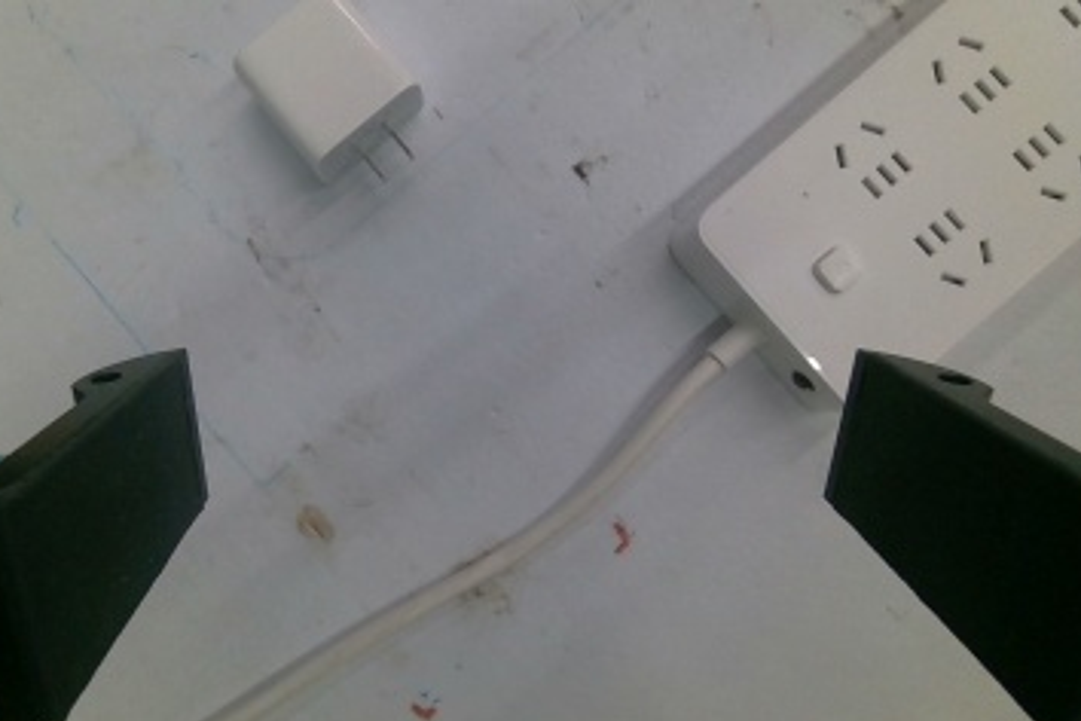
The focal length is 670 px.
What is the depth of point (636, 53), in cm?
24.7
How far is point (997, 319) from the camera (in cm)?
24.0
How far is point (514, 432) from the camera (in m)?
0.24
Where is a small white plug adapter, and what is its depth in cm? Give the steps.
Position in the image: (334, 90)
Edge pixels: (285, 134), (385, 54)
Span in pixels = √((385 - 285)² + (134 - 54)²) = 128 px
Actual span ≈ 4.4 cm
Depth = focal length × actual span / span in pixels = 670 × 4.4 / 128 = 23.0 cm
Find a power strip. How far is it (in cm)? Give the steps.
Position in the image: (923, 197)
Edge pixels: (849, 84), (1023, 285)
Span in pixels = √((1023 - 849)² + (285 - 84)²) = 266 px
Actual span ≈ 8.6 cm
Depth = focal length × actual span / span in pixels = 670 × 8.6 / 266 = 21.7 cm
